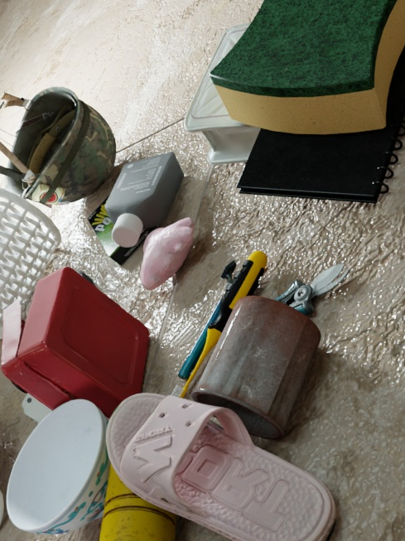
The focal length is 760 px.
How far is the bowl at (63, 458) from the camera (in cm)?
80.9
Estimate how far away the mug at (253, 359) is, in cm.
71.9
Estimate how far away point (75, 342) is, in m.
0.825
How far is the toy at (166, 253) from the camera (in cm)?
97.8
